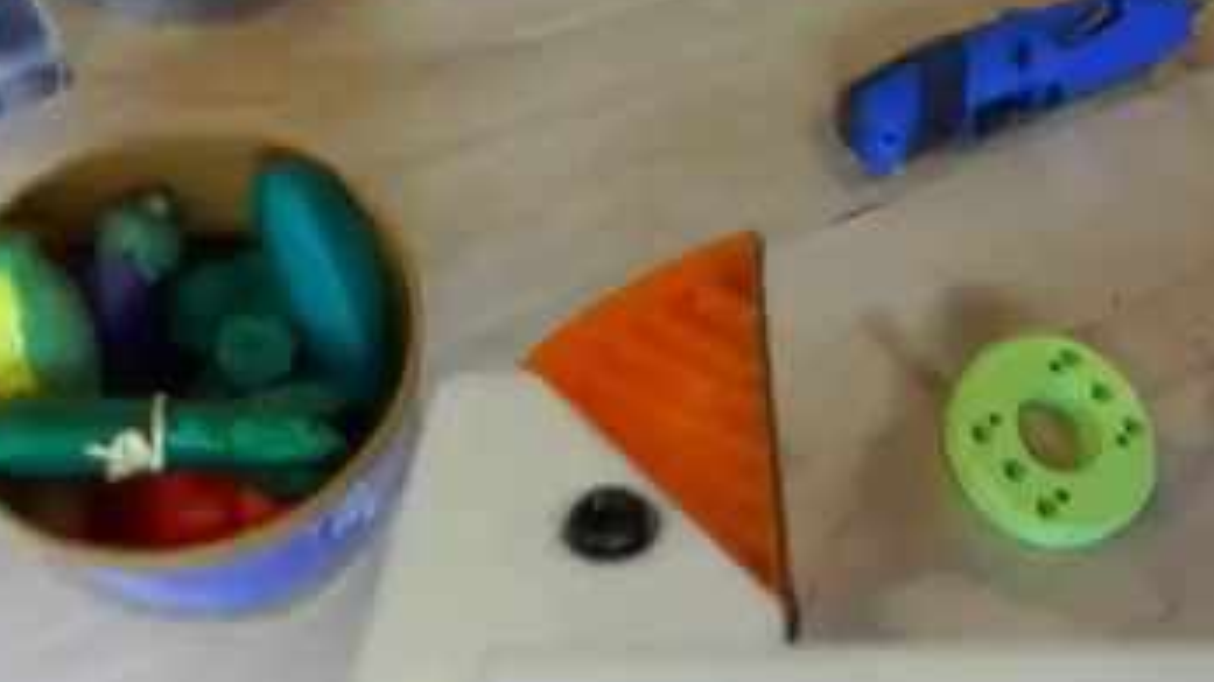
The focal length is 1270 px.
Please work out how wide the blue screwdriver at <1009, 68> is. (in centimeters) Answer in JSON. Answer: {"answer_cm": 4.8}
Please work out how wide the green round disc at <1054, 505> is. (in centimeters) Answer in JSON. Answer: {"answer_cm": 8.9}
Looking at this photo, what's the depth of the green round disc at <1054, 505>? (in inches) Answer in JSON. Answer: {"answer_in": 20.1}
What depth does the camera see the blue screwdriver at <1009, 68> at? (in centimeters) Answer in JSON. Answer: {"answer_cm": 59.3}
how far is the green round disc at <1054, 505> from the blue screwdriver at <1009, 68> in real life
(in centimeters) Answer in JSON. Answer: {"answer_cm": 20.2}
